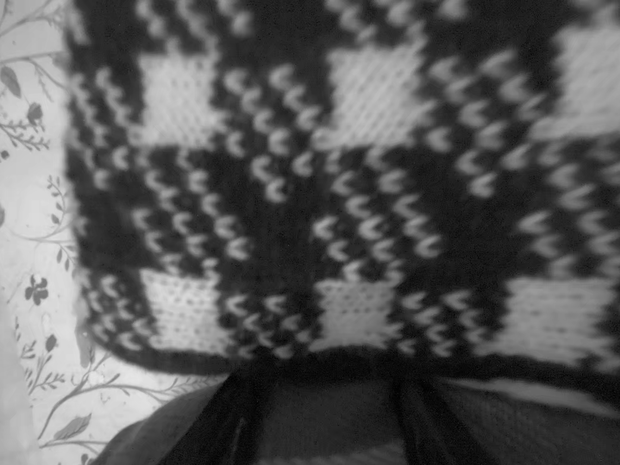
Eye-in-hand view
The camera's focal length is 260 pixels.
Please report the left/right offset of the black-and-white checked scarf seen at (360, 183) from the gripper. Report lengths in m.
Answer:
Right: 0.007 metres
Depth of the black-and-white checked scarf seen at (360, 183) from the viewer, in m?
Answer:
0.057 metres
